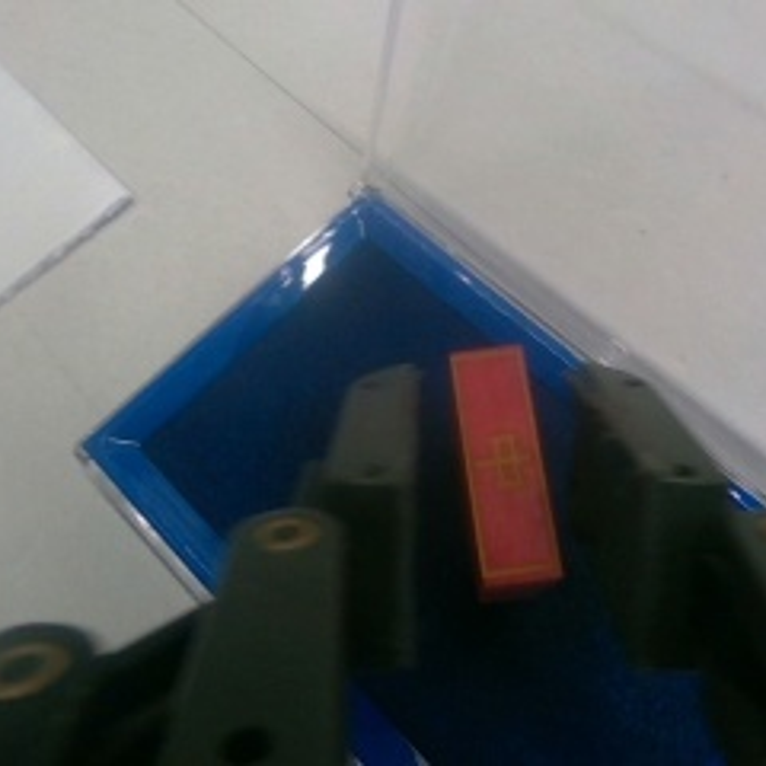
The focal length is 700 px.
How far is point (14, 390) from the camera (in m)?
0.16
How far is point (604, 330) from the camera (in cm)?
16.0
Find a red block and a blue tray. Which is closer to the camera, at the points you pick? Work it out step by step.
Red block: pixel (496, 419), depth ≈ 10.0 cm
Blue tray: pixel (525, 694), depth ≈ 12.0 cm
Depths: 10.0 < 12.0
Closer to the camera: red block
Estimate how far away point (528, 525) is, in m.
0.09
